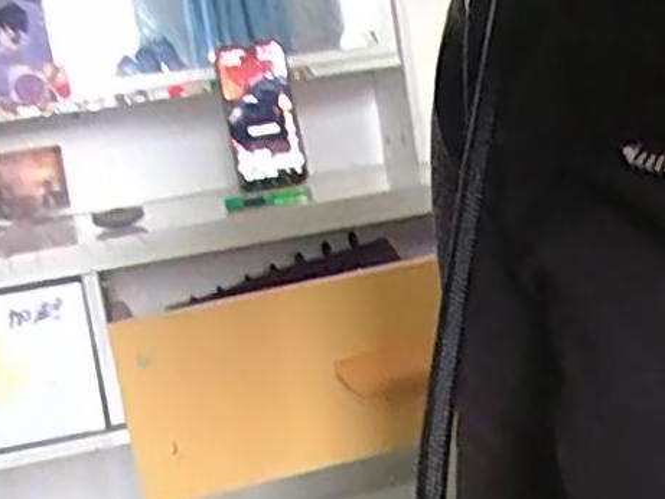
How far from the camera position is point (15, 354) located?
2.602 ft

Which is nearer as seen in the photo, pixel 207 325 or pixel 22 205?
pixel 207 325

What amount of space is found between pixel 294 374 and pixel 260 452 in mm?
56

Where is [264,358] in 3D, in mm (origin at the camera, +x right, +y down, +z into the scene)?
(-44, 71, 622)

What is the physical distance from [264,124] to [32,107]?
0.805 feet

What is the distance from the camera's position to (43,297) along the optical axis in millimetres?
772

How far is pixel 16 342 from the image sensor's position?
0.79 meters

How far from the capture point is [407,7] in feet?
3.42

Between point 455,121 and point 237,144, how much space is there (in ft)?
2.29

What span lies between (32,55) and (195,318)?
518mm

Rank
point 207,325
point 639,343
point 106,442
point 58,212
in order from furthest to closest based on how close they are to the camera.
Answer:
1. point 58,212
2. point 106,442
3. point 207,325
4. point 639,343

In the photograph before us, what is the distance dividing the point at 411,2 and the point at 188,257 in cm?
41.9

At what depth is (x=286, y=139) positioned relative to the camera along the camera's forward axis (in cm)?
100.7

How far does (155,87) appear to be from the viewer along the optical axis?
1023 mm

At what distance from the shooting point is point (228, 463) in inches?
24.55

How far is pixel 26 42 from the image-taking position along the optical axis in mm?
1006

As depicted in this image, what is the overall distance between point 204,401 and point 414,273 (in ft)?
0.53

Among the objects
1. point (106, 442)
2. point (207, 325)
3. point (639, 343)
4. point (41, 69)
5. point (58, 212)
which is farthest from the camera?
point (58, 212)

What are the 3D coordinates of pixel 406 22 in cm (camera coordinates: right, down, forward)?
(8.1, -25.0, 104.7)

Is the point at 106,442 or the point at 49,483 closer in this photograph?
the point at 106,442

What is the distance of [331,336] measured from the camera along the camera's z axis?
0.63m

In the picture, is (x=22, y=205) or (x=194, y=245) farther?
(x=22, y=205)

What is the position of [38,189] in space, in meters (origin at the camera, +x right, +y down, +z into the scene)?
(-0.345, -0.070, 1.107)
